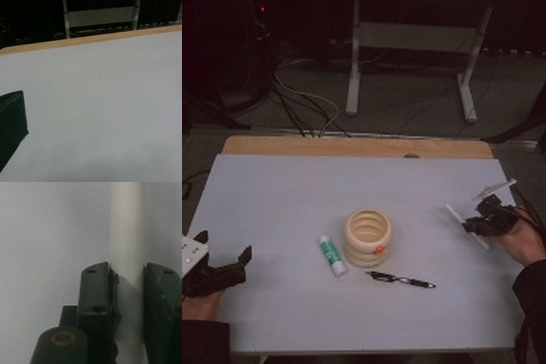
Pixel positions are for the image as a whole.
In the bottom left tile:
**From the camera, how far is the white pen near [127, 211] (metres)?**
Estimated at 0.097 metres.

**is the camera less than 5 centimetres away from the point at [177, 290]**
No.

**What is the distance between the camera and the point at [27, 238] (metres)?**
The point at [27, 238] sits about 0.140 metres away.

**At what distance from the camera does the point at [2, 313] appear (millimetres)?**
Depth: 133 millimetres.

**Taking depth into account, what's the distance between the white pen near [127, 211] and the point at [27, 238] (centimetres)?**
Around 5.9 centimetres.

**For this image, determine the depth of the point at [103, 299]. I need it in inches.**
Depth: 3.2 inches.

